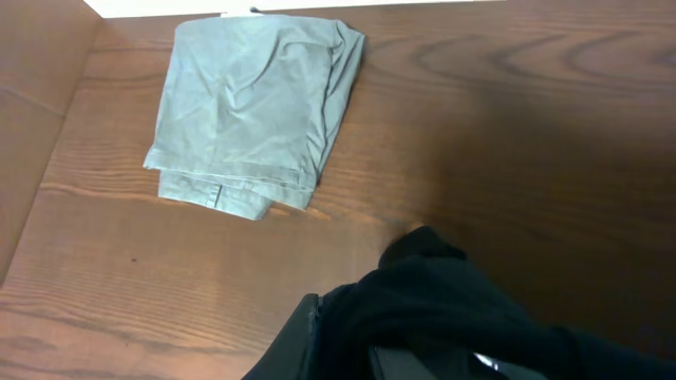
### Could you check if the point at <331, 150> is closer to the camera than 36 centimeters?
no

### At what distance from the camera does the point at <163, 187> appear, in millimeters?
About 465 millimeters.

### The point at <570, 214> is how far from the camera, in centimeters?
It's 40.6 centimeters away.

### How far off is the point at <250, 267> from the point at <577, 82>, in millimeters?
About 499 millimeters, straight-line.

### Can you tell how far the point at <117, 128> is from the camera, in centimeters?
Looks like 57.6 centimeters.

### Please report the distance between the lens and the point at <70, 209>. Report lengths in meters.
It's roughly 0.549 meters from the lens.

